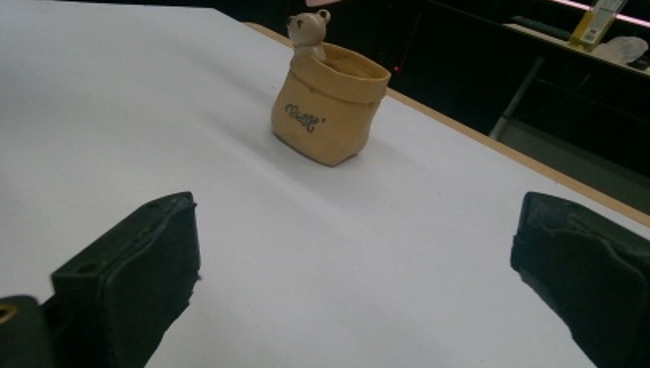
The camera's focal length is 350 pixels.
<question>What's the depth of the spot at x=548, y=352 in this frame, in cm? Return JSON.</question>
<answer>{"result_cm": 18.7}</answer>
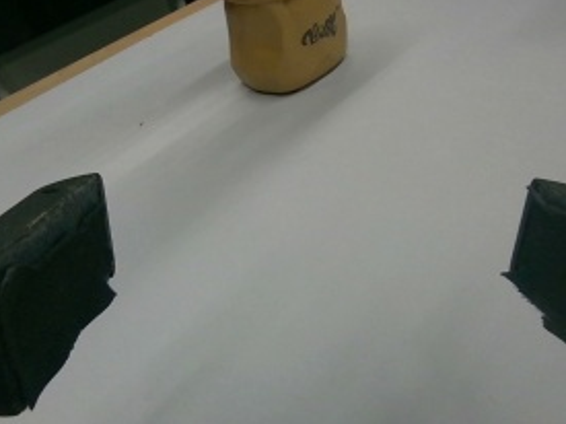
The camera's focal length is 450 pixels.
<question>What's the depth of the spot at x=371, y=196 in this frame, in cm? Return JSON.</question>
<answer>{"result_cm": 21.4}</answer>
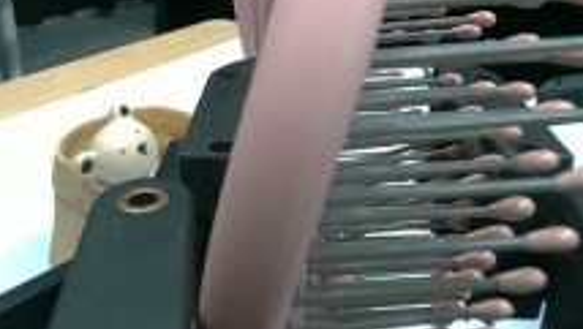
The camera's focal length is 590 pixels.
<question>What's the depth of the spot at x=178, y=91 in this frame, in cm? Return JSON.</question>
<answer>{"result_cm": 51.2}</answer>
